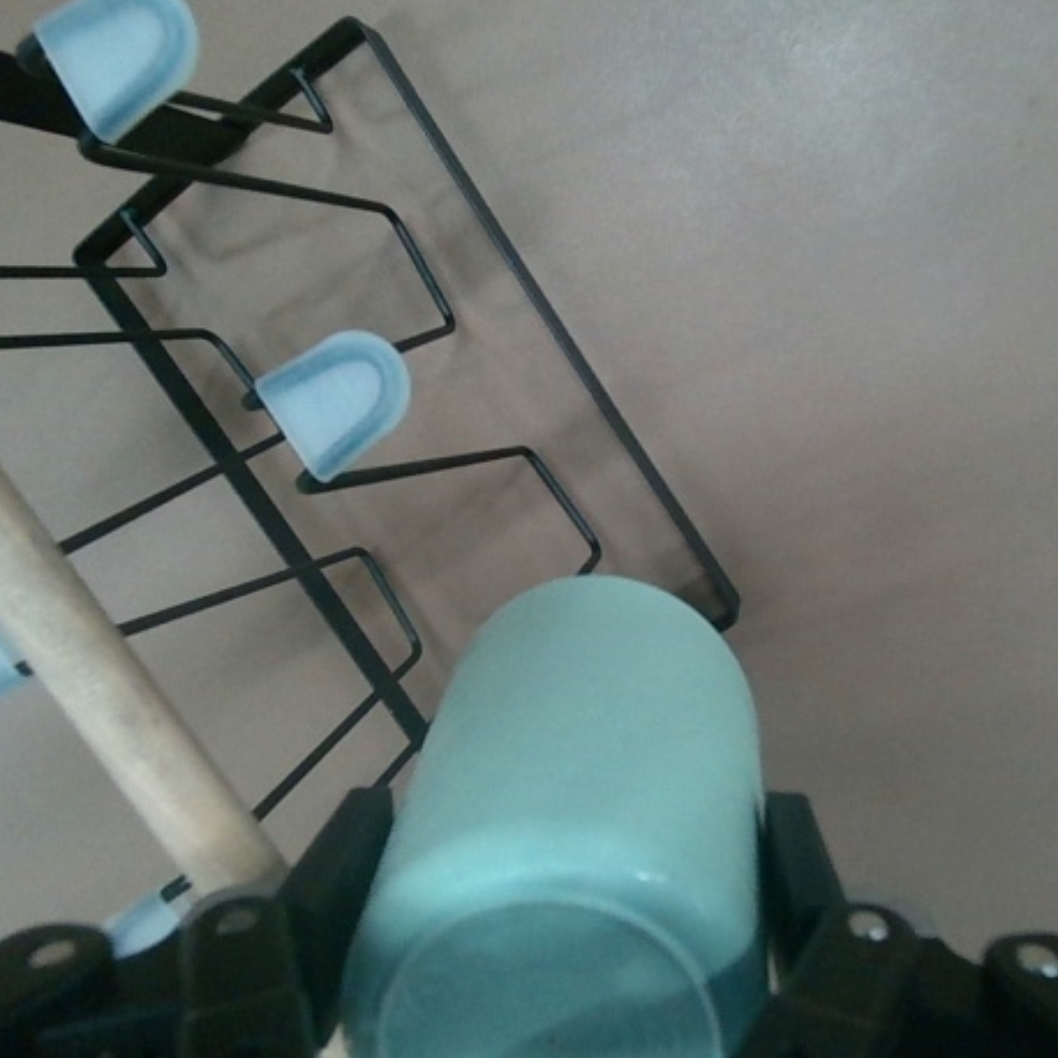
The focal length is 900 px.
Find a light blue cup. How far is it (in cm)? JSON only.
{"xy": [562, 906], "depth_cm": 11.2}
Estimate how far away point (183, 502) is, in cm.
33.8
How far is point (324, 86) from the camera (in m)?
0.292
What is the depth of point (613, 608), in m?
0.184
